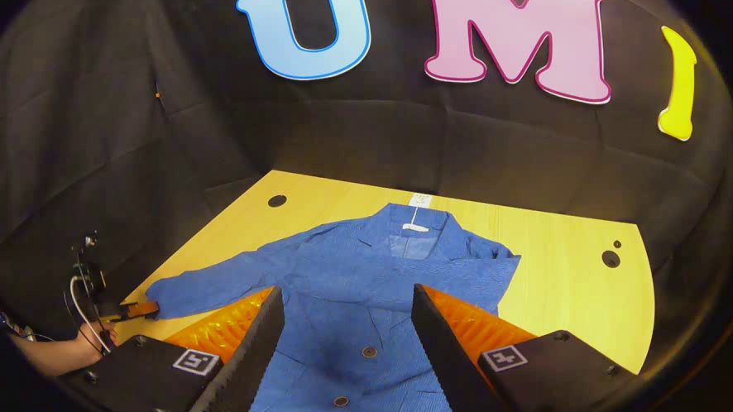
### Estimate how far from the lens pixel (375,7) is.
35.7 centimetres

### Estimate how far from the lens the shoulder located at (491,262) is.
44.8 centimetres

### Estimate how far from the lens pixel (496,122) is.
45.4 centimetres

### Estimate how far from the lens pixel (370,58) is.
45.2 centimetres

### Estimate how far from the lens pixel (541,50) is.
29.8 centimetres

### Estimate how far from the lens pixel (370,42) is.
42.3 centimetres

